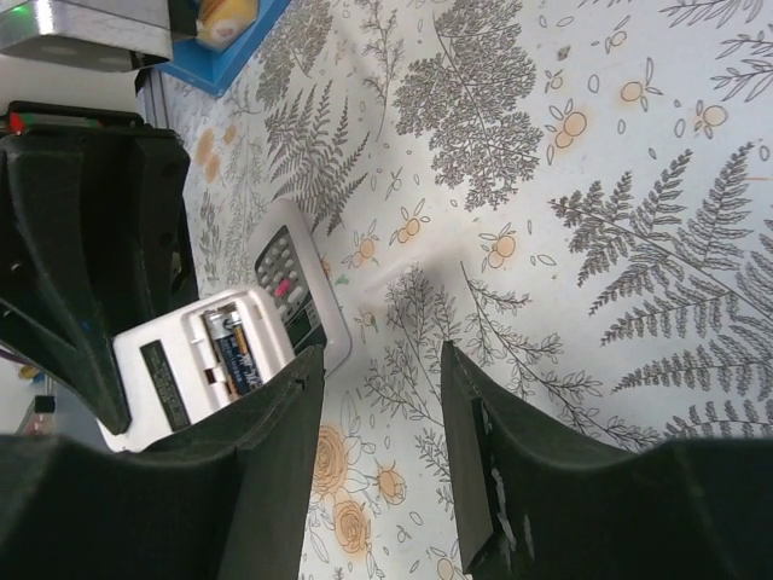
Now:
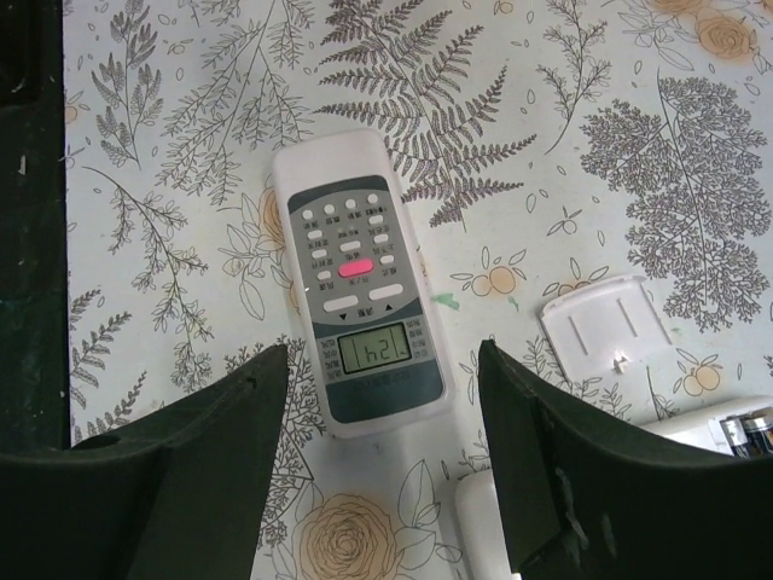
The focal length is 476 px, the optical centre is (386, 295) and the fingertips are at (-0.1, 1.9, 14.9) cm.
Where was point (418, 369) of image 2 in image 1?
[315, 333]
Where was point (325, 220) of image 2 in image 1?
[268, 267]
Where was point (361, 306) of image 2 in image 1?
[288, 309]
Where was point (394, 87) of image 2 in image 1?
[299, 158]
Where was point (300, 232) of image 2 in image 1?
[259, 281]
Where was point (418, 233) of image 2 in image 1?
[320, 246]
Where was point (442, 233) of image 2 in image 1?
[334, 237]
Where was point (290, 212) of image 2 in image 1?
[255, 271]
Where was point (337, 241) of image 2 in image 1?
[274, 276]
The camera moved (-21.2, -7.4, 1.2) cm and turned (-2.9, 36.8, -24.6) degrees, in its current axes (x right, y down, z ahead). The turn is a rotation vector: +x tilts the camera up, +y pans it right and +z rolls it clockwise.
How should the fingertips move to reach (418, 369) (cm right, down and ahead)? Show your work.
Same point in image 1: (315, 333)
Lens distortion: small
With the camera's turn undone = (315, 333) rotated by (2.9, -36.8, 24.6) degrees = (-91, 188)
Parallax in x = -91 - 418 = -509 px
Pixels from centre = -91 - 386 = -477 px
Depth = (focal length * move right - pixels from centre * move ahead) / parallax = (476 * (-21.2) - (-477) * 1.2) / (-509) = (-10091.2 - (-572.4)) / (-509) = -9518.8 / (-509) = 18.7 cm
Right of the camera = (x - centre x) * depth / focal length = (418 - 386) * 18.7 / 476 = 1.3 cm
Down from the camera = (y - centre y) * depth / focal length = (369 - 295) * 18.7 / 476 = 2.9 cm
From the fingertips = (right, down, depth) - fingertips = (1.3, 2.9, 18.7) - (-0.1, 1.9, 14.9) = (1.4, 1.0, 3.8) cm
Would the fingertips close on that exact spot? no
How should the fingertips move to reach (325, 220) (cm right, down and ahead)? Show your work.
Same point in image 1: (268, 267)
Lens distortion: small
With the camera's turn undone = (268, 267) rotated by (2.9, -36.8, 24.6) degrees = (-135, 63)
Parallax in x = -135 - 325 = -460 px
Pixels from centre = -135 - 386 = -521 px
Depth = (focal length * move right - pixels from centre * move ahead) / parallax = (476 * (-21.2) - (-521) * 1.2) / (-460) = (-10091.2 - (-625.2)) / (-460) = -9466 / (-460) = 20.6 cm
Right of the camera = (x - centre x) * depth / focal length = (325 - 386) * 20.6 / 476 = -2.6 cm
Down from the camera = (y - centre y) * depth / focal length = (220 - 295) * 20.6 / 476 = -3.2 cm
From the fingertips = (right, down, depth) - fingertips = (-2.6, -3.2, 20.6) - (-0.1, 1.9, 14.9) = (-2.5, -5.1, 5.7) cm
Would the fingertips close on that exact spot? no
